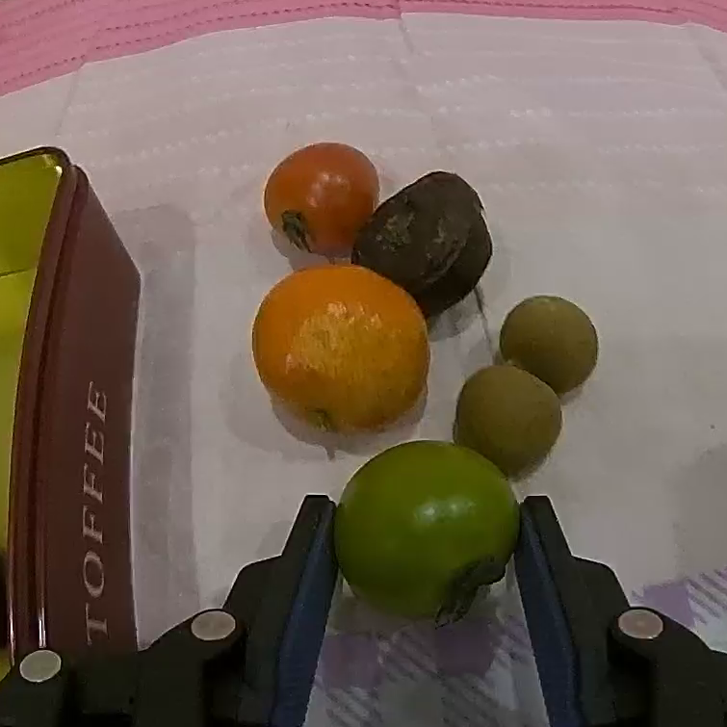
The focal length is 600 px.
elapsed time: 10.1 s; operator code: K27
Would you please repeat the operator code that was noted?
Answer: K27
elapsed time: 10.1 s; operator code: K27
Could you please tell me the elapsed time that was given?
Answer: 10.1 s
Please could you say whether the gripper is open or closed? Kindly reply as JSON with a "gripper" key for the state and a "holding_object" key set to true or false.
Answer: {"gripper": "closed", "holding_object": true}
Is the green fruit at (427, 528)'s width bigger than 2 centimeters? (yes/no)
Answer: Yes.
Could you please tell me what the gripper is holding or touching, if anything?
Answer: The gripper is holding a round, shiny green fruit that looks like an unripe tomato.
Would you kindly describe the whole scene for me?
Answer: A gripper with dark jaws reaches over a pale cloth surface with pink along the far edge and a purple checked pattern nearby. A round green fruit is between the jaws, and beyond it are an orange fruit, a reddish-orange tomato-like fruit, a dark brown lumpy object and two olive-green balls. On the left is part of an open dark red tin with a yellowish inside and the word TOFFEE on its side.
